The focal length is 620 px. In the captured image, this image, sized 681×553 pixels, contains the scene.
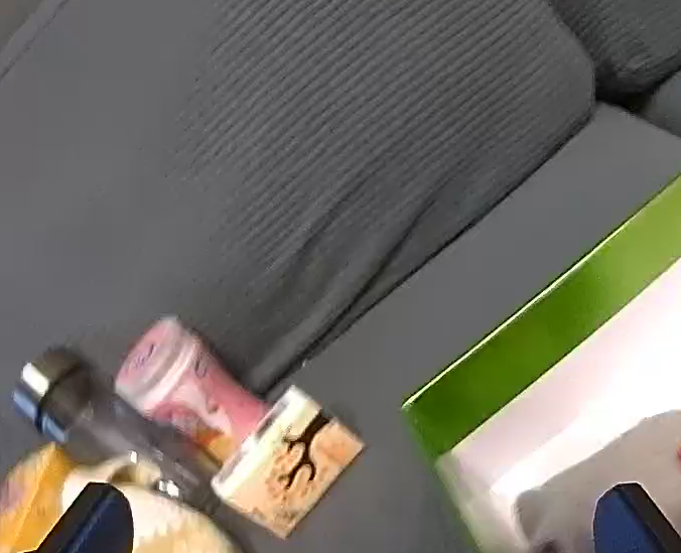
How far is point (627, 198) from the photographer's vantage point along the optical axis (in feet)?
1.16

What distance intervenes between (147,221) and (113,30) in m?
0.14

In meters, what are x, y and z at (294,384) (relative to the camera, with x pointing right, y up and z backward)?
(-0.034, -0.078, -0.449)

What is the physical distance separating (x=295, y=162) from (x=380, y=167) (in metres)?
0.06

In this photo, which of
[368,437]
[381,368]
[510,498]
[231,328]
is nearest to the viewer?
[510,498]

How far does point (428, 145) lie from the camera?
41.1 centimetres

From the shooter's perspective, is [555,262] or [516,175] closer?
[555,262]

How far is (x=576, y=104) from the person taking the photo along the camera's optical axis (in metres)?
0.43

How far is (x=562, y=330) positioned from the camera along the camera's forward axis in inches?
9.09

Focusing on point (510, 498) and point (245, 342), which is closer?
point (510, 498)

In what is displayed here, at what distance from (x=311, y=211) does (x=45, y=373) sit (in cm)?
22.6

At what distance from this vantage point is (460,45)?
0.40 metres

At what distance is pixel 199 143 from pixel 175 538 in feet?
0.81

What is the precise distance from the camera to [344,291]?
17.16 inches

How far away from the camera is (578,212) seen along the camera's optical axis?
0.38 metres

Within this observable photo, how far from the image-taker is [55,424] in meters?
0.41

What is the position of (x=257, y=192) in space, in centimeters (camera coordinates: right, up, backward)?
(-5.5, 5.5, -40.7)

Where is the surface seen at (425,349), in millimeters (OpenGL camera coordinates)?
(52, -44, -376)

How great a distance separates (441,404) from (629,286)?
0.292 ft

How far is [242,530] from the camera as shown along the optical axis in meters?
0.36

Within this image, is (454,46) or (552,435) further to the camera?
(454,46)

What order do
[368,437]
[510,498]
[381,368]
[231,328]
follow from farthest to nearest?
[231,328]
[381,368]
[368,437]
[510,498]

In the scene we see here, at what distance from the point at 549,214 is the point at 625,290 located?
0.17m
